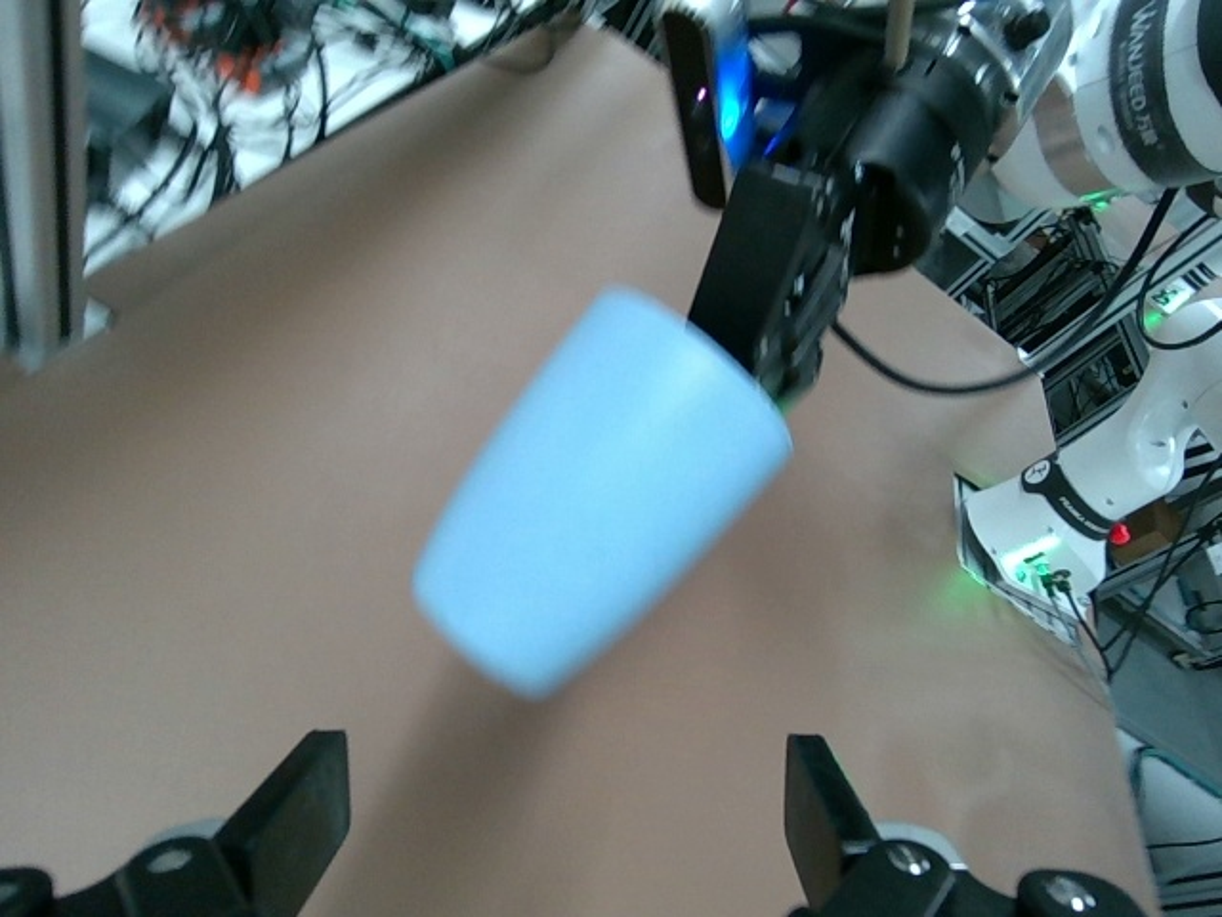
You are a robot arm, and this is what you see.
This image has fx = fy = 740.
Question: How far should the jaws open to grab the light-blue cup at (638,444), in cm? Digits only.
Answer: 8.3

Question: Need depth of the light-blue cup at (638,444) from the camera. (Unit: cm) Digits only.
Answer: 23.3

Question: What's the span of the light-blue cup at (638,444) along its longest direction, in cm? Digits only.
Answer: 13.2

